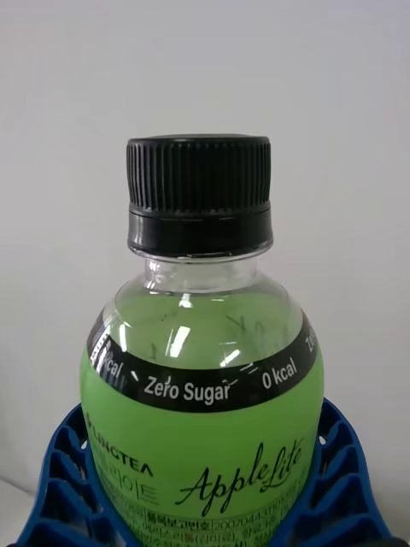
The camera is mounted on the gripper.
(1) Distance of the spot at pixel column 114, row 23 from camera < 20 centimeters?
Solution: Nope
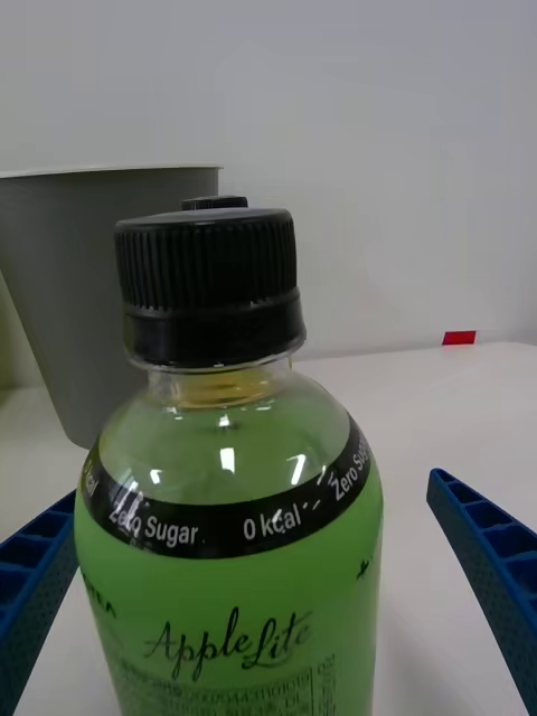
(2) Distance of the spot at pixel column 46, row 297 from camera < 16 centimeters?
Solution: Nope
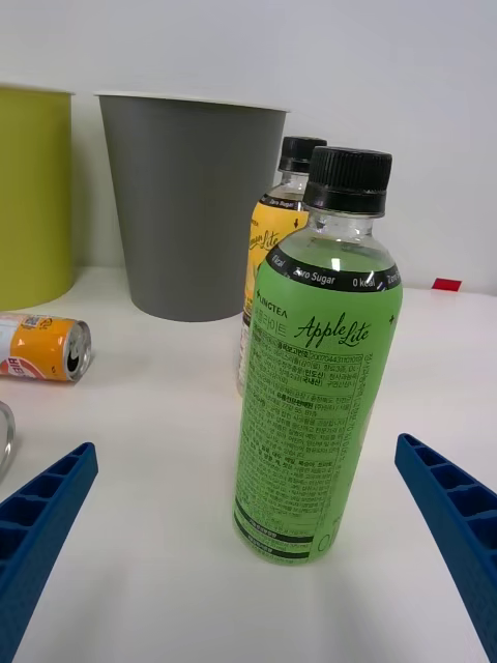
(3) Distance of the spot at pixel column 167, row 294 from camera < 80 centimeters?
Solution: Yep
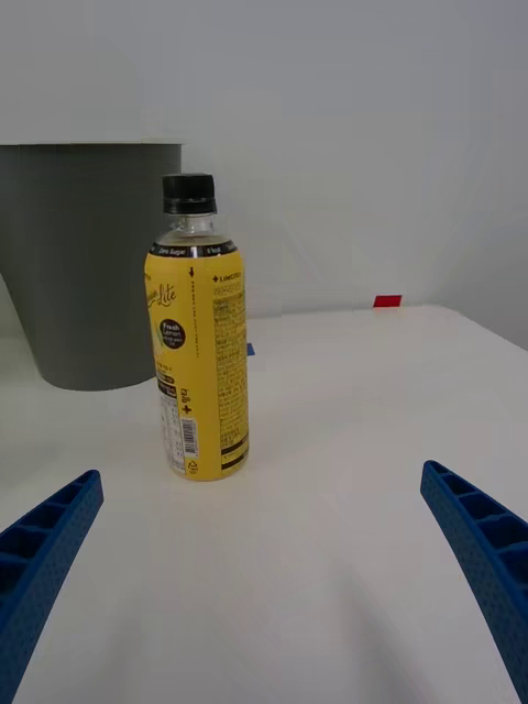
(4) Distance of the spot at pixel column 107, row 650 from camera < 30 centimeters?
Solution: Yep
